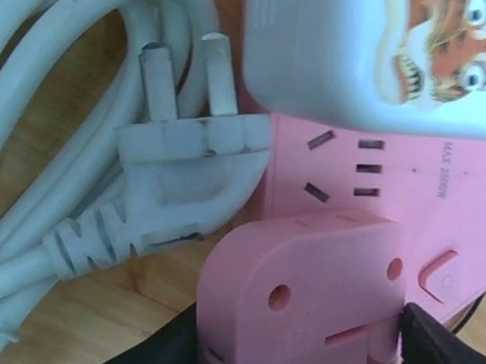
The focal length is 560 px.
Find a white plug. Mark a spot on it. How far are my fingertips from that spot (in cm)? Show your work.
Where the fingertips would meet: pixel (307, 311), depth ~ 14.9 cm
White plug: pixel (195, 159), depth ~ 11.7 cm
Ahead = object depth - fingertip depth = 11.7 - 14.9 = -3.2 cm
Right of the fingertips ~ -2.3 cm
Down from the fingertips ~ -3.6 cm
Total distance = sqrt(ahead**2 + right**2 + down**2) = sqrt((-3.2)**2 + (-2.3)**2 + (-3.6)**2) = 5.3 cm
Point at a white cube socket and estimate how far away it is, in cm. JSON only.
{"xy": [434, 30], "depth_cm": 8.1}
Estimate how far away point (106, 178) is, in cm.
13.4
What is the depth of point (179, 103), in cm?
12.6
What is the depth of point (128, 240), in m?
0.120
